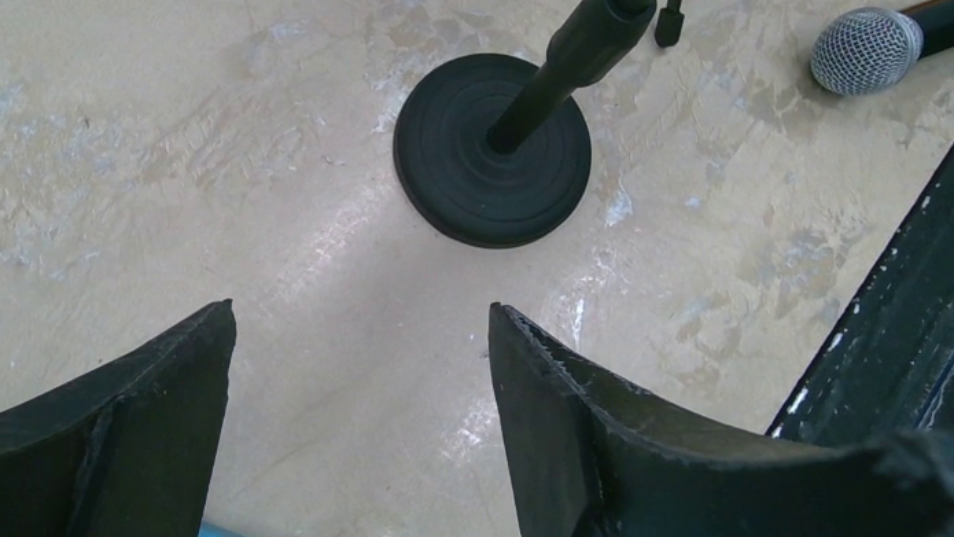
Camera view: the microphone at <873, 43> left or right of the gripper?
right
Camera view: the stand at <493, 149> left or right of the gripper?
right
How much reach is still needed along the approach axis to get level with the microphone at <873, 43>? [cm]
21.4 centimetres
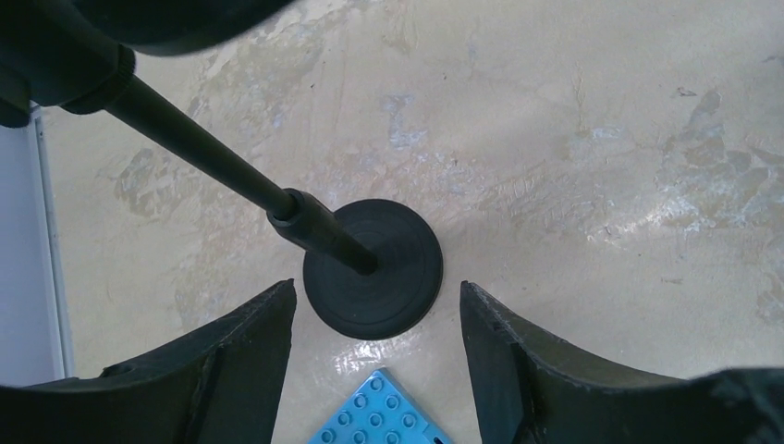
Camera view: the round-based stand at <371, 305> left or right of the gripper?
left
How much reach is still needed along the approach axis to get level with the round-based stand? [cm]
7.1 centimetres
